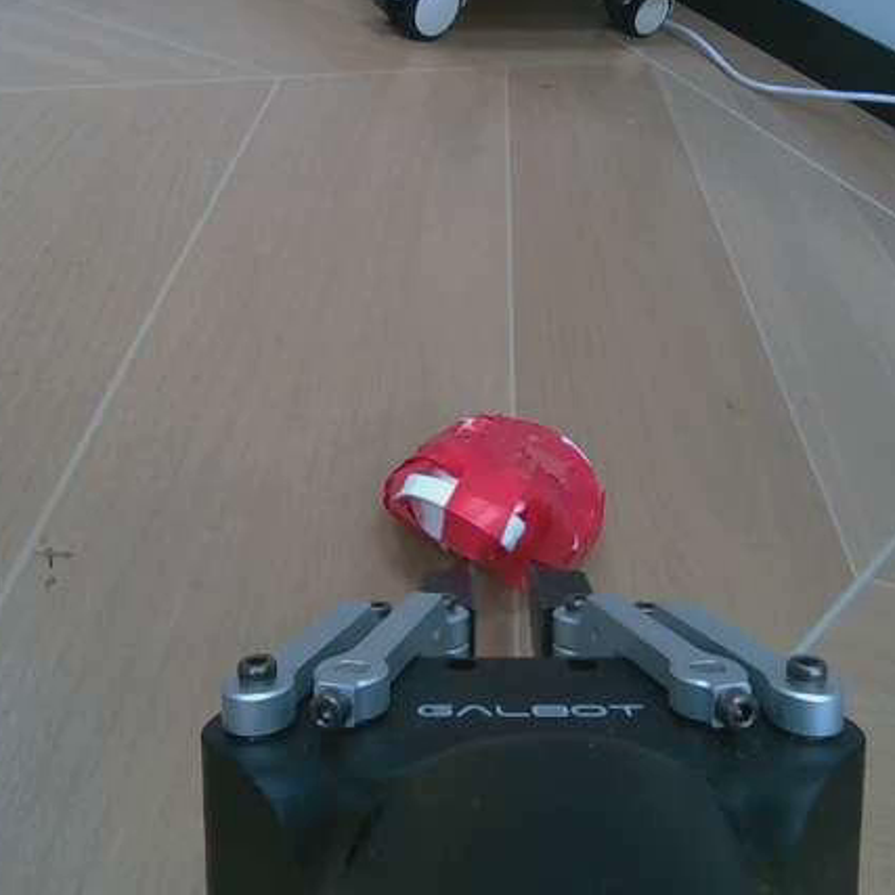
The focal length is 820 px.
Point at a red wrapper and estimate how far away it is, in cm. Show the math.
Position in the image: (499, 489)
Edges: (422, 445), (593, 542)
Size in pixels = sqrt((593 - 422)^2 + (542 - 445)^2) = 197 px
True size: about 6.1 cm
Depth = focal length * true size / size in pixels = 820 * 6.1 / 197 = 25.4 cm
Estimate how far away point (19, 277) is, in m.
0.30
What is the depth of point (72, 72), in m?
0.42
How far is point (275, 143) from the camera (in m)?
0.43
